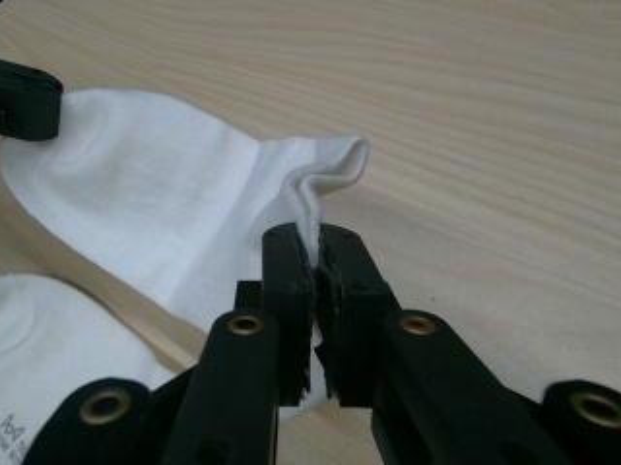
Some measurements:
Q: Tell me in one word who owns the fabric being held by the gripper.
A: Unknown
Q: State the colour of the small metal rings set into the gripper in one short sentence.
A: The small rings are a brassy gold colour.
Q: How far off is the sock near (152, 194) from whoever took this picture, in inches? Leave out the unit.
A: 6.9
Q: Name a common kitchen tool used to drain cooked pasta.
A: A colander
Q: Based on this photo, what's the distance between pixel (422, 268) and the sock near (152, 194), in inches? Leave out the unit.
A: 4.6
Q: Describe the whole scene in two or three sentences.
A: A dark gripper pinches the edge of a white, sock-like piece of fabric on a light wood-grain surface. Another white fabric item with some grey printing lies at the lower left, and part of a second dark gripper or tool touches the fabric at the left edge.
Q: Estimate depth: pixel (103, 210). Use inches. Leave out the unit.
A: 6.8
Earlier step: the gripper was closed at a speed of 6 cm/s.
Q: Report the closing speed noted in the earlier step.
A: 6 cm/s
